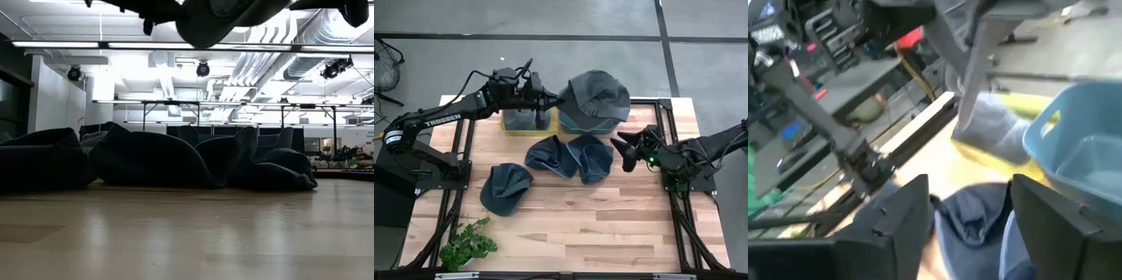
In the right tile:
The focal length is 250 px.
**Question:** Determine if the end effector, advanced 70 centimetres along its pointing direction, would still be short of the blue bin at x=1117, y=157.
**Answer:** No.

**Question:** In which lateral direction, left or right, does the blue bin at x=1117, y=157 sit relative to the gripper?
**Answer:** right

